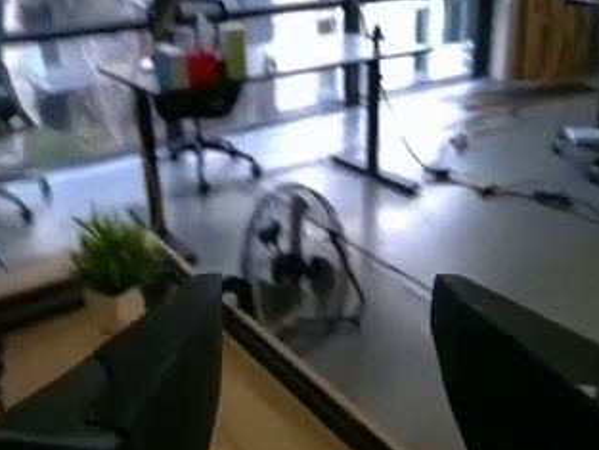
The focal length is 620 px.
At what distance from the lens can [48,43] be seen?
373.7 cm

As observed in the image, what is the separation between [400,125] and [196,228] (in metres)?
2.08

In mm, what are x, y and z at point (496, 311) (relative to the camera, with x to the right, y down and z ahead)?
(28, 12, 90)

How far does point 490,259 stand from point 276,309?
123.2 cm

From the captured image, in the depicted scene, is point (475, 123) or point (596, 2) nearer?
point (596, 2)

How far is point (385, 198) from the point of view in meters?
3.50

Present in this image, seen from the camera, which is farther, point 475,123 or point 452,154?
point 475,123

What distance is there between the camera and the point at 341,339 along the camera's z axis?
2.30 metres

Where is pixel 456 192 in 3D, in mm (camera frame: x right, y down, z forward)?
(892, -189, 3554)

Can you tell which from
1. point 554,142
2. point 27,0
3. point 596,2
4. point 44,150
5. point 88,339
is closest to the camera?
point 88,339

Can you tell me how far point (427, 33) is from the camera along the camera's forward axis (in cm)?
539.0

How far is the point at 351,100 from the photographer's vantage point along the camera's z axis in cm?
513.8

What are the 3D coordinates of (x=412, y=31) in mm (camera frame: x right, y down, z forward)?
(976, -1676, 5297)

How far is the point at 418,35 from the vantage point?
210.61 inches

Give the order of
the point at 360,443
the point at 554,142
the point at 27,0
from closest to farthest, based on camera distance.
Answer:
the point at 360,443, the point at 27,0, the point at 554,142

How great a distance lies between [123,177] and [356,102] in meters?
2.19

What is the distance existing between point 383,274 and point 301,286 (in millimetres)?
718

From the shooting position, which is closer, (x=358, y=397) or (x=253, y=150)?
(x=358, y=397)

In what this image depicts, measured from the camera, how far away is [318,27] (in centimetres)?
480.4

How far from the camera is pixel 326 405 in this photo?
0.69 meters

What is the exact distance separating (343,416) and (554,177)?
3357mm

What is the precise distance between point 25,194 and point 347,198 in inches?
75.57

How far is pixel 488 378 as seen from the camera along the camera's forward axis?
8.6cm
